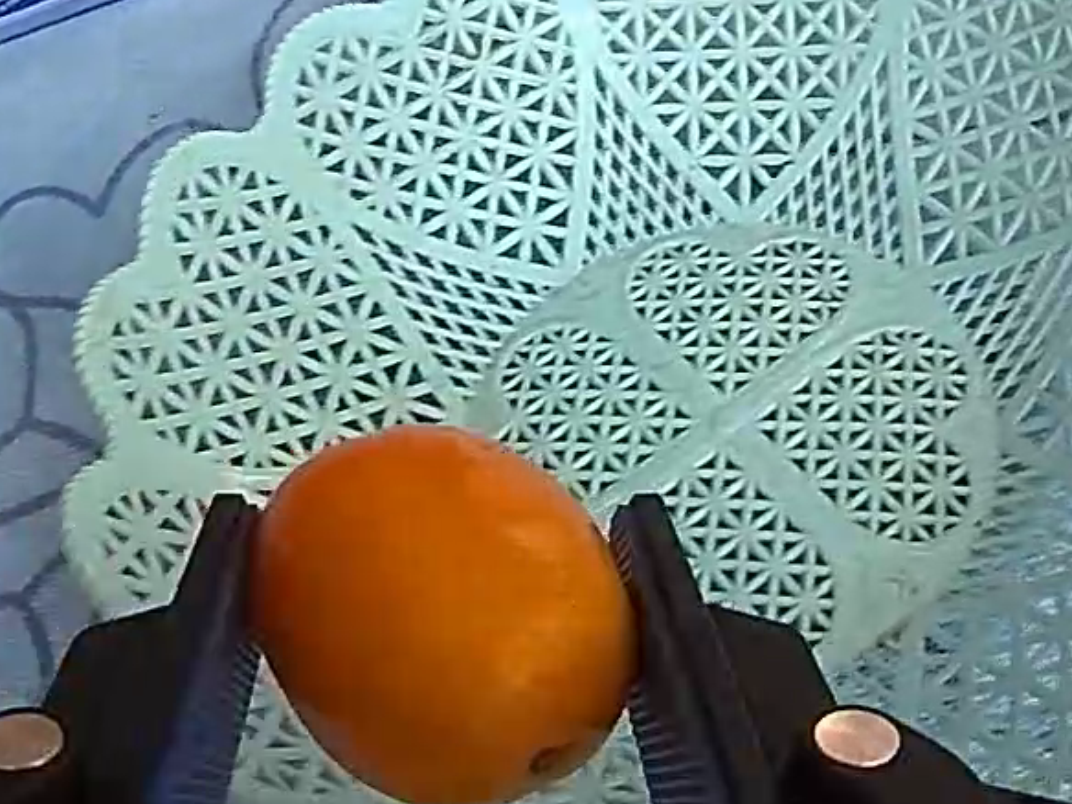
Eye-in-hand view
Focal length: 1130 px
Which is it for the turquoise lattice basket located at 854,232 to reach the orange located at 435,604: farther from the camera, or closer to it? closer
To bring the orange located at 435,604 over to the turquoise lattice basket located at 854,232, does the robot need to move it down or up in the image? up
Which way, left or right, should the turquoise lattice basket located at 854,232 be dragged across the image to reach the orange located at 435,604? left
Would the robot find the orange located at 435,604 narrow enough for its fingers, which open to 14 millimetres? No
